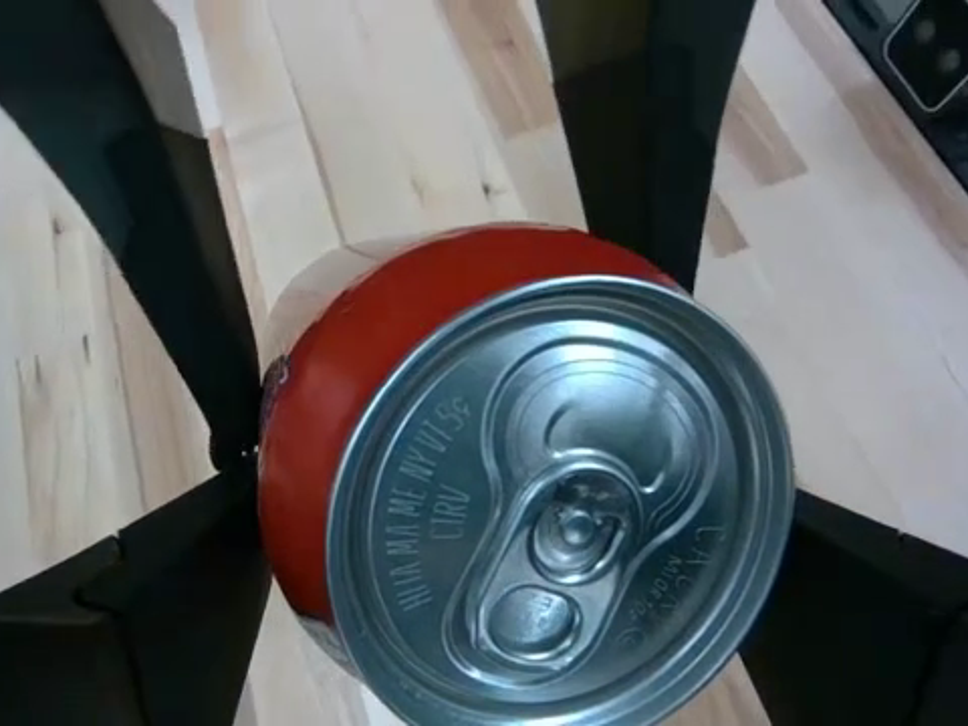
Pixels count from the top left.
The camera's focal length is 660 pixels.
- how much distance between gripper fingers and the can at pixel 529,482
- approx 1.5 in
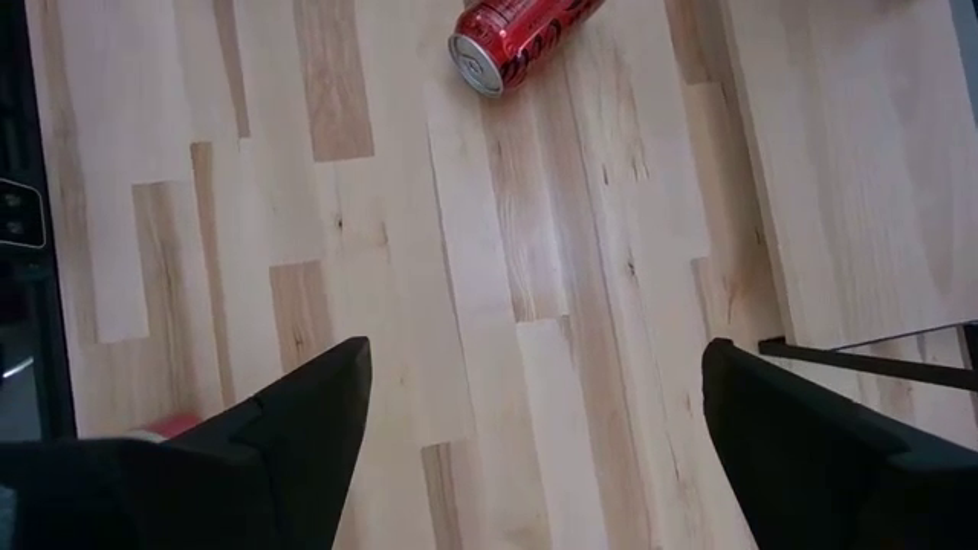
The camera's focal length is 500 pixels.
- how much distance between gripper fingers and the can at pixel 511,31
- approx 11.7 in
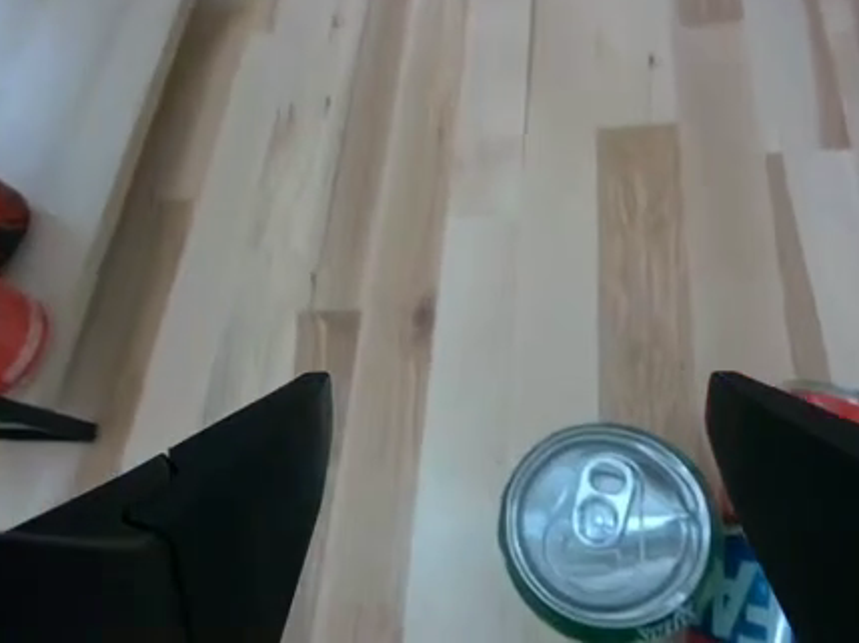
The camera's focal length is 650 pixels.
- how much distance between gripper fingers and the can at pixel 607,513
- approx 3.1 in
